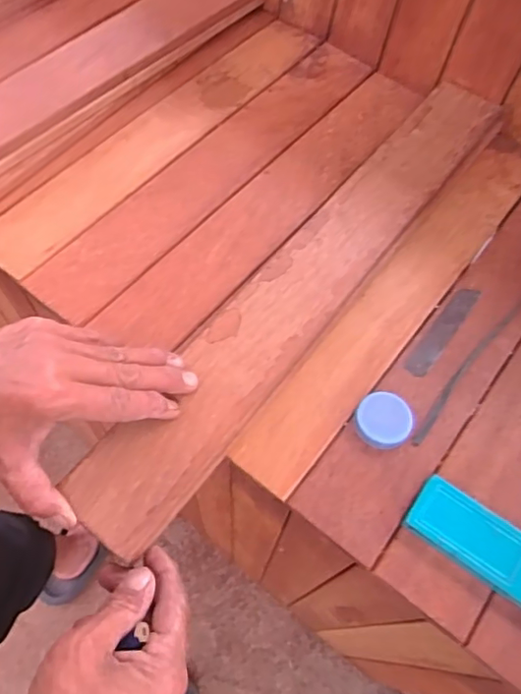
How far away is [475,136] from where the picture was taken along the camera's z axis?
20.23 inches

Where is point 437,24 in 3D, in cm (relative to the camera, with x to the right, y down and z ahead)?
(16.8, -30.5, 52.4)

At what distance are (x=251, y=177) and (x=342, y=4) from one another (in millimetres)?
221

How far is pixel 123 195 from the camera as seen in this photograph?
0.48 meters

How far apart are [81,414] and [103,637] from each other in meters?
0.12

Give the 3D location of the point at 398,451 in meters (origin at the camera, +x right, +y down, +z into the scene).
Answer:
(0.096, 0.073, 0.387)

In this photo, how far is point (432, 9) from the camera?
0.52 metres

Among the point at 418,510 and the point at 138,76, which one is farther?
the point at 138,76

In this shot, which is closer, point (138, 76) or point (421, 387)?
point (421, 387)

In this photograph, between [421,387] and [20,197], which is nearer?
[421,387]

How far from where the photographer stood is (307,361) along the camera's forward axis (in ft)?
1.38

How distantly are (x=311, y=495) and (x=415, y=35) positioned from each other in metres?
0.46

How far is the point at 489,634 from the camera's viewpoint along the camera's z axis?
335 millimetres

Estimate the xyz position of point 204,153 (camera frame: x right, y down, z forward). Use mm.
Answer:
(-51, -178, 510)

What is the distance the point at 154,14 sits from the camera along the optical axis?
0.56 meters

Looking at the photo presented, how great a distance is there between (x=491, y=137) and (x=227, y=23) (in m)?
0.29

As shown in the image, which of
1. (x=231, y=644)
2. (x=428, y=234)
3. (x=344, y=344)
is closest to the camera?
(x=344, y=344)

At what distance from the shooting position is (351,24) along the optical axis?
1.870 feet

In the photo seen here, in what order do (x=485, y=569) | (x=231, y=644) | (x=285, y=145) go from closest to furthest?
(x=485, y=569) < (x=285, y=145) < (x=231, y=644)

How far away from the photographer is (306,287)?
1.383 feet

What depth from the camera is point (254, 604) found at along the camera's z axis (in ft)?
3.61

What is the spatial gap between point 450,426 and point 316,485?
4.28 inches

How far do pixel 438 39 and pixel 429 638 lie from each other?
1.812 feet
